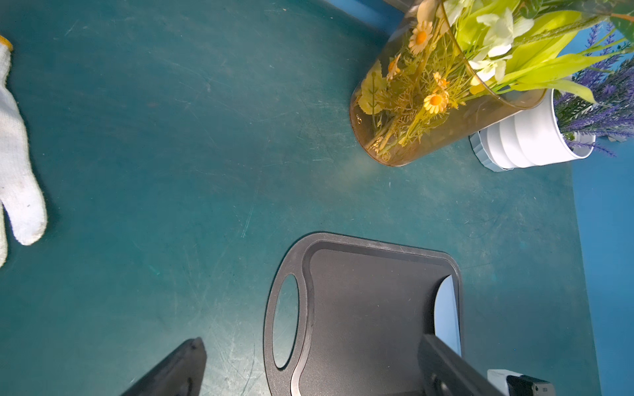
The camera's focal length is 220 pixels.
the spot at pixel x=515, y=180 depth (centimeters):
47
estimated depth of the spot at pixel x=312, y=345 (centimeters):
27
camera depth of the spot at pixel x=240, y=168 (centimeters):
27
Euclidean distance the spot at pixel x=270, y=203 to the spot at pixel x=74, y=344 (centimeters):
21
